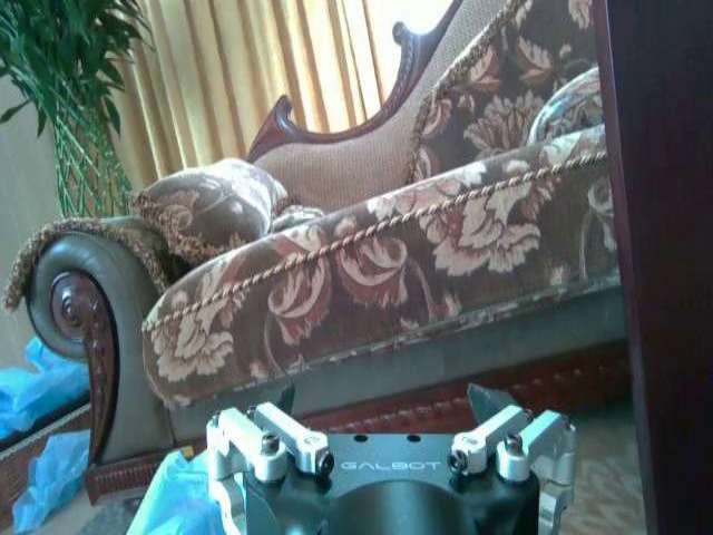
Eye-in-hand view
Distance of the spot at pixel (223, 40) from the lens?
Roughly 225.8 cm.
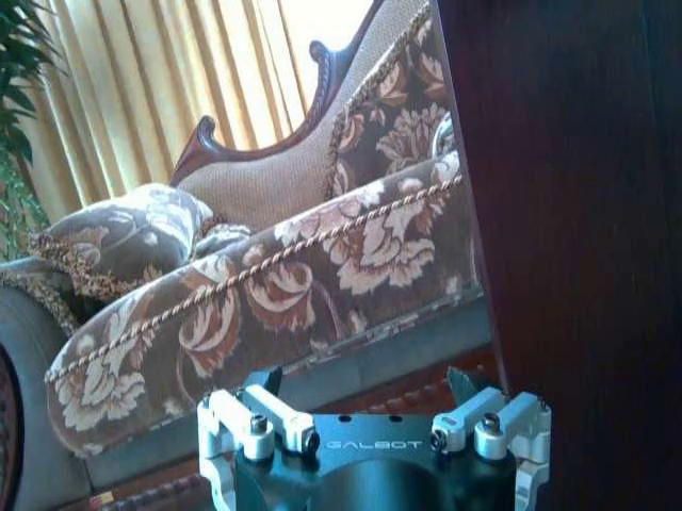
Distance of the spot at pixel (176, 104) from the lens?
Roughly 221.1 cm.
